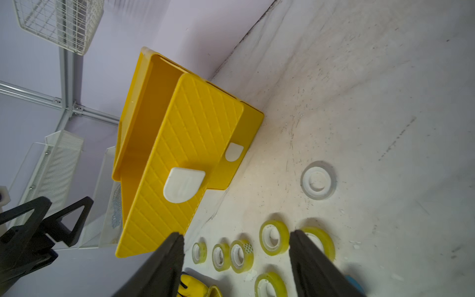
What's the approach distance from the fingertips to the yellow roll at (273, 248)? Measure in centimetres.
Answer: ~10.1 cm
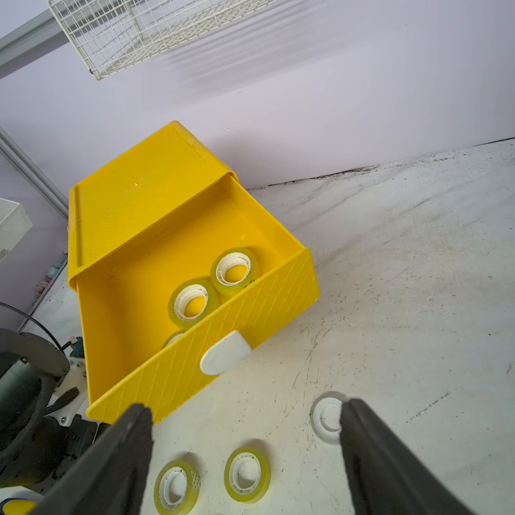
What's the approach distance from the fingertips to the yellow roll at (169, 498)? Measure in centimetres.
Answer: ~11.3 cm
